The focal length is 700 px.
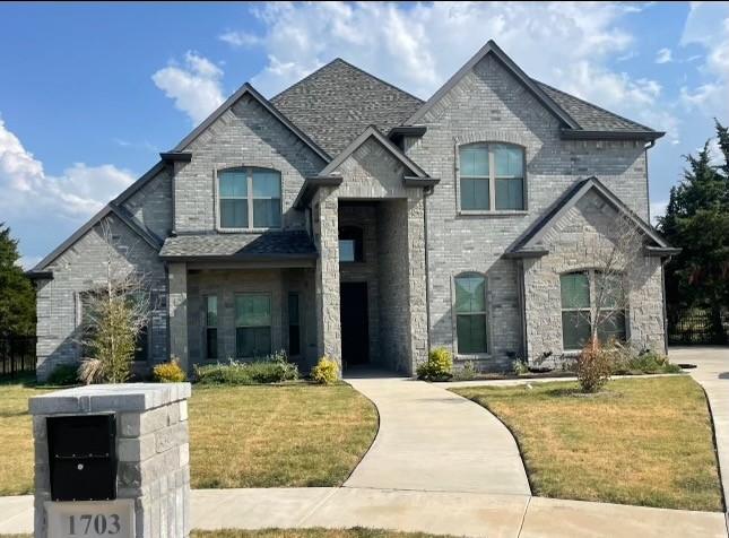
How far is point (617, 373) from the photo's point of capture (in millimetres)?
17984

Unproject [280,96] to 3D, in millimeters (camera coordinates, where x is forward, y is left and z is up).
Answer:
(23766, 2825, 5822)

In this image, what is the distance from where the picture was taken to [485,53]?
20203mm

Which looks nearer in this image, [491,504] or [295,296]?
[491,504]

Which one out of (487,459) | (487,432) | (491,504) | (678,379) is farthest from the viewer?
(678,379)

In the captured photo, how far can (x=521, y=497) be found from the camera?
7141mm

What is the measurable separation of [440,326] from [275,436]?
957cm

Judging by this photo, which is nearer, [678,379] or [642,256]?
[678,379]

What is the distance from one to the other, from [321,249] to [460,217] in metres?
4.24

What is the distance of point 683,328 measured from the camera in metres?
30.7

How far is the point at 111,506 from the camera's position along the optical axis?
4922 mm

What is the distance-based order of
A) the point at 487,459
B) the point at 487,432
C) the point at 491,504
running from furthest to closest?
the point at 487,432 → the point at 487,459 → the point at 491,504

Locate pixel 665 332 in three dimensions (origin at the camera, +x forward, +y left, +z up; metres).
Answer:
(19.72, -8.43, -1.79)

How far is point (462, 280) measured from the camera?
19.8 m

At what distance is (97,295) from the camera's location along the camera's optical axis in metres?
19.6

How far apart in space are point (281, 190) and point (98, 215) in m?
5.17

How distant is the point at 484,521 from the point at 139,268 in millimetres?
15522

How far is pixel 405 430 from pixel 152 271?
451 inches

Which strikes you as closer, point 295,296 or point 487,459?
point 487,459

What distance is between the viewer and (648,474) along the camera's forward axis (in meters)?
7.86

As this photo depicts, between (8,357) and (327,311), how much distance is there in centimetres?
1326

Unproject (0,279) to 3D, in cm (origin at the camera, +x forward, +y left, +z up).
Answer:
(2894, 1497, -44)

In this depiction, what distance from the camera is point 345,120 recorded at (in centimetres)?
2311
